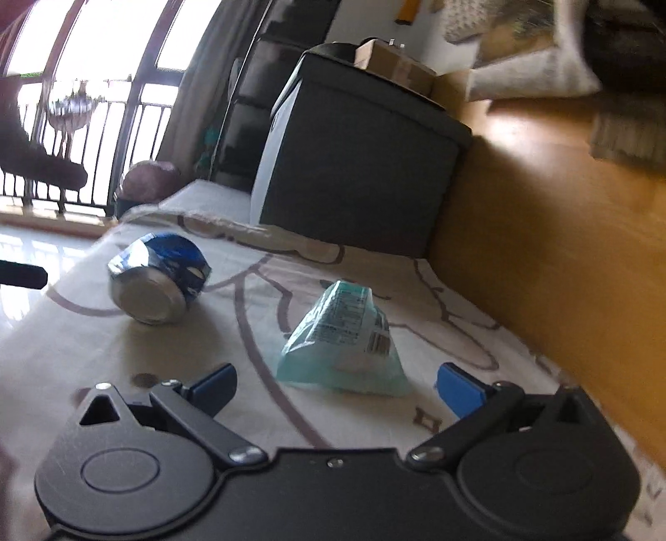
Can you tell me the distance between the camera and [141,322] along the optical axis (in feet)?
0.677

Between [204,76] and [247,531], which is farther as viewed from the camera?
[204,76]

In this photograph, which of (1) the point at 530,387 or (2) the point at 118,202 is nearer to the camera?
(1) the point at 530,387

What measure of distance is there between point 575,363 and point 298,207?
19.52 inches

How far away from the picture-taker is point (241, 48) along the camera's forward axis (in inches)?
50.30

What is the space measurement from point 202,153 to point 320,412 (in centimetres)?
165.9

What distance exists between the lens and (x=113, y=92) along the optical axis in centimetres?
123.9

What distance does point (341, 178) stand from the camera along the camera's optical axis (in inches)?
20.52

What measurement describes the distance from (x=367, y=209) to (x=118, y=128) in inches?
72.89

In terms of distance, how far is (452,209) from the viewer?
0.586 meters

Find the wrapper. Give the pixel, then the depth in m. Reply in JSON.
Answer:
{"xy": [346, 346], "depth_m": 0.233}

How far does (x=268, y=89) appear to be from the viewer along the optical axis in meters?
1.009

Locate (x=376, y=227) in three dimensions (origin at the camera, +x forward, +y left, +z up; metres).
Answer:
(0.579, -0.067, 0.116)

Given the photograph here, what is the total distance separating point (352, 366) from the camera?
232mm

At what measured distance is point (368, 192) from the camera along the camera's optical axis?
0.546m

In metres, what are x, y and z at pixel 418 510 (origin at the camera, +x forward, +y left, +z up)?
(0.041, -0.013, -0.037)

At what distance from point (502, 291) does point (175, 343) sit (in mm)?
456

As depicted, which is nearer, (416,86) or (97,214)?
(416,86)
